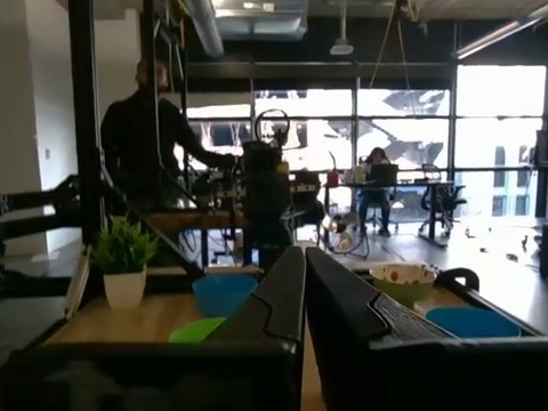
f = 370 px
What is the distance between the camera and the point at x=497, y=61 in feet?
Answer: 15.1 feet
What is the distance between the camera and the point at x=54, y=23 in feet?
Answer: 12.7 feet
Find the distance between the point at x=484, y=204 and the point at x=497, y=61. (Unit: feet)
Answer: 6.0 feet
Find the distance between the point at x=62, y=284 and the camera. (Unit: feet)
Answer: 2.6 feet
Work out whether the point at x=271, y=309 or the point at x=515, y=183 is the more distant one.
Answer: the point at x=515, y=183
